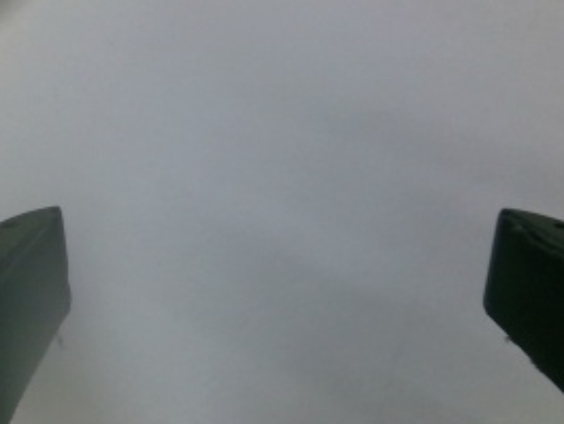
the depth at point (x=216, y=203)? It's 7.6 in away.
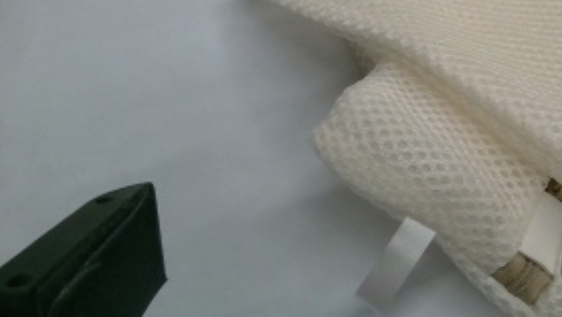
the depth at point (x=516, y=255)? It's 5.7 in away.
